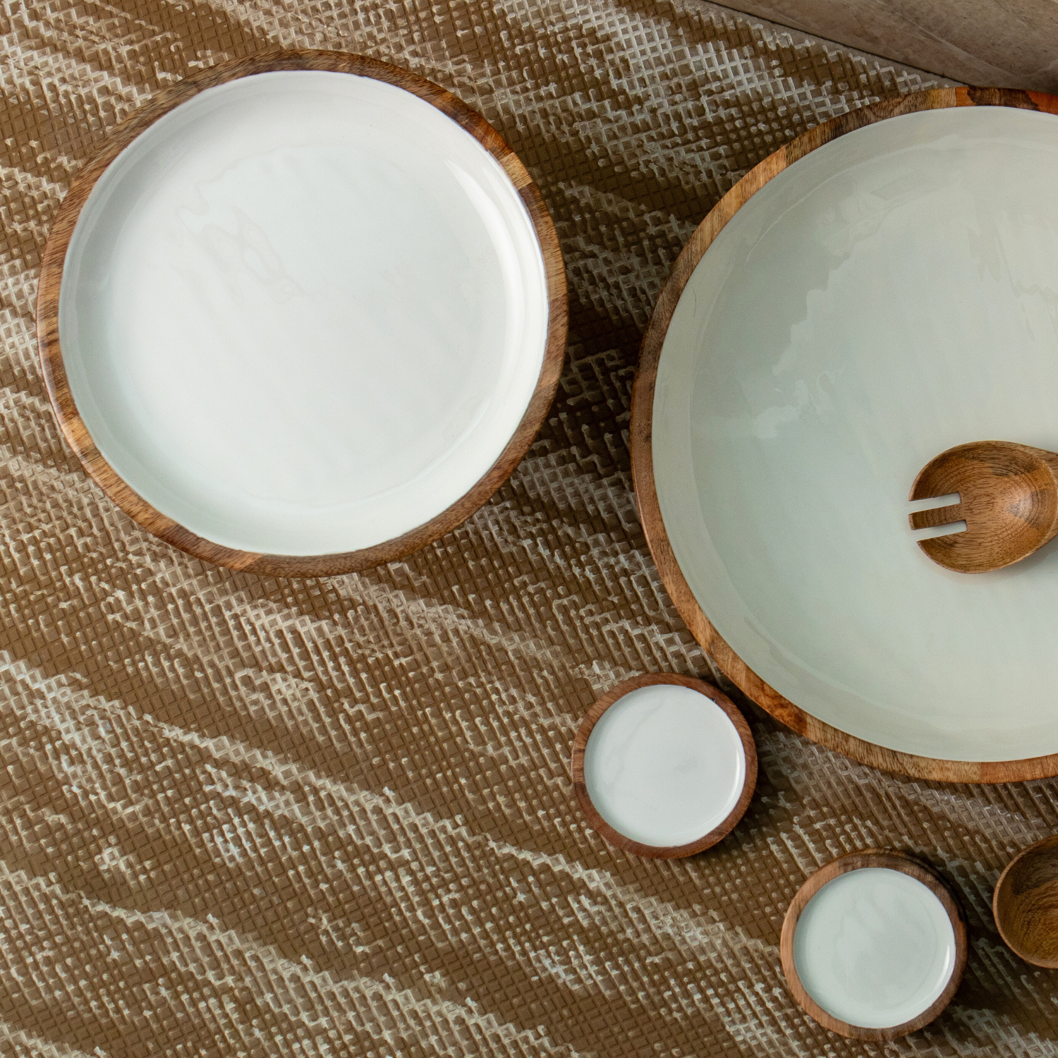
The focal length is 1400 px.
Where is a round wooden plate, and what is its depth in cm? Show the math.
Pixel: (278, 393)
Opposite edges: (126, 511), (515, 156)
Span in pixels = sqrt((515 - 126)**2 + (511 - 156)**2) = 527 px
Actual span ~ 28.0 cm
Distance from the camera = focal length * actual span / span in pixels = 1400 * 28.0 / 527 = 74.4 cm
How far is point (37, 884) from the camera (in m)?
0.90
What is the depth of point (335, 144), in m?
0.76
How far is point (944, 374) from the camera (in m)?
0.85
